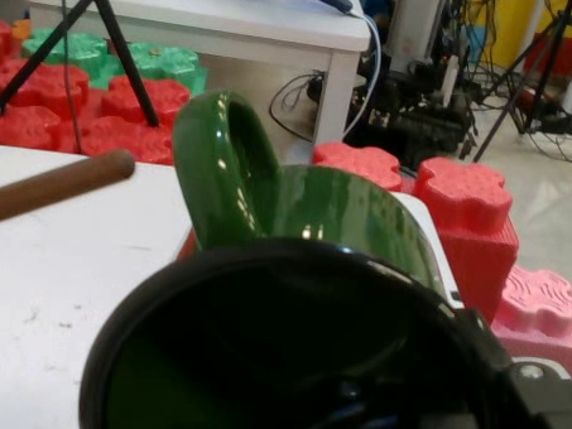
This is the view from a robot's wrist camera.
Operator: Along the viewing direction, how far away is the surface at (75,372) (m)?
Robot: 0.561 m.
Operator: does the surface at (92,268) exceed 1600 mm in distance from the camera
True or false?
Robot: False.
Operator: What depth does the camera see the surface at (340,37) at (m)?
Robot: 1.337 m.
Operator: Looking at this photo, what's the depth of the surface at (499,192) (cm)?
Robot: 99.9 cm.
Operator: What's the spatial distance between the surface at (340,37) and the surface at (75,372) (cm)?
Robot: 91.8 cm.
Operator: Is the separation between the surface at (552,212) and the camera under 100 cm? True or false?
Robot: False.
